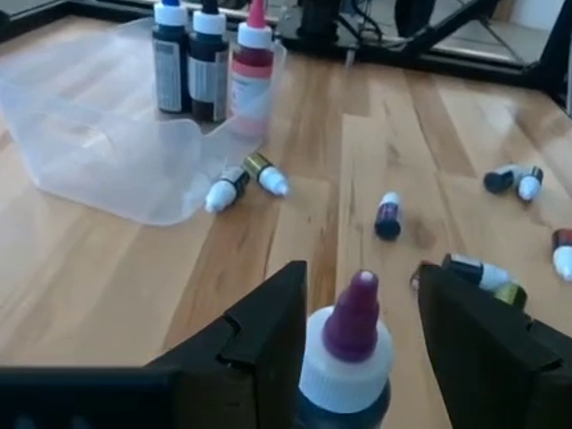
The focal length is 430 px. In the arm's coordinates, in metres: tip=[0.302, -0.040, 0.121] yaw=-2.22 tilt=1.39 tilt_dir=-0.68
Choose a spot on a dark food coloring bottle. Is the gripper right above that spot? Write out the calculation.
Dark food coloring bottle: pixel (168, 13)
Going straight down, the gripper lands at: (350, 367)
Error right in the picture: about -0.161 m
Error up in the picture: about 0.336 m
Picture right, in the arm's axes = (cos(yaw), sin(yaw)) = (cos(-2.22), sin(-2.22)) = (-0.605, -0.797)
Picture up, in the arm's axes = (-sin(yaw), cos(yaw)) = (0.797, -0.605)
Move = error right * picture right + error up * picture up = -0.161 * (-0.605, -0.797) + 0.336 * (0.797, -0.605) = (0.365, -0.075) m
Goal = tip + move = (0.302, -0.040) + (0.365, -0.075) = (0.667, -0.115) m
Length of the move = sqrt(0.365^2 + (-0.075)^2) = 0.373 m
Lined up (within 0.02 m)? 0.373 >= 0.02, so no
